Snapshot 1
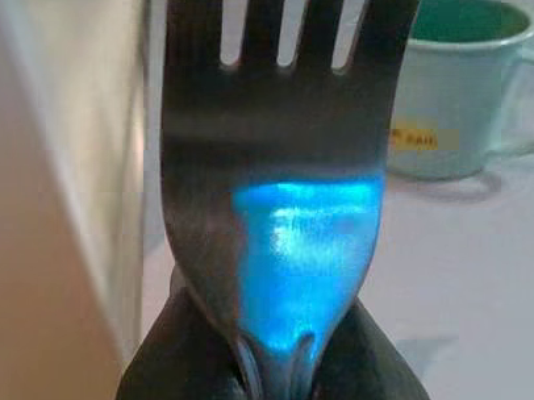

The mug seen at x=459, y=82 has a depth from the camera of 27.4 cm.
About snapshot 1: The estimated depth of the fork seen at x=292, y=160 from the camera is 7.7 cm.
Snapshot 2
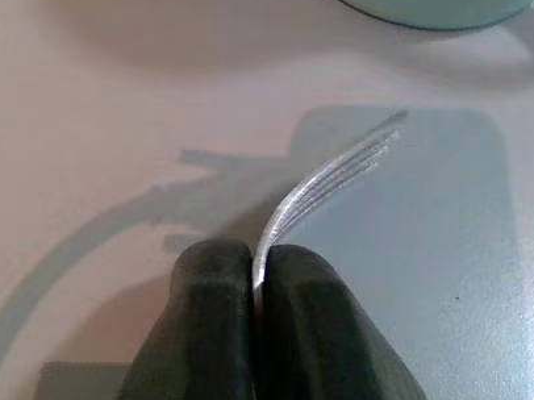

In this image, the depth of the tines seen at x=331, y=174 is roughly 12.7 cm.
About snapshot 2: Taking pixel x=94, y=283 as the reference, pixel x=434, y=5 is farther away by 3.4 cm.
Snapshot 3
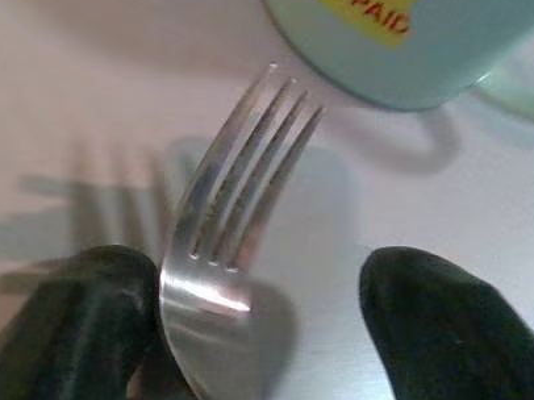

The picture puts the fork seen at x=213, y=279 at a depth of 10.5 cm.
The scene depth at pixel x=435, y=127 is 16.3 cm.
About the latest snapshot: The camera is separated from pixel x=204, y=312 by 10.0 cm.
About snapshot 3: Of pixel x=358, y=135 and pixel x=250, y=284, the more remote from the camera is pixel x=358, y=135.
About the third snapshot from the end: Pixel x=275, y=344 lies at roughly 6.5 cm from the camera.
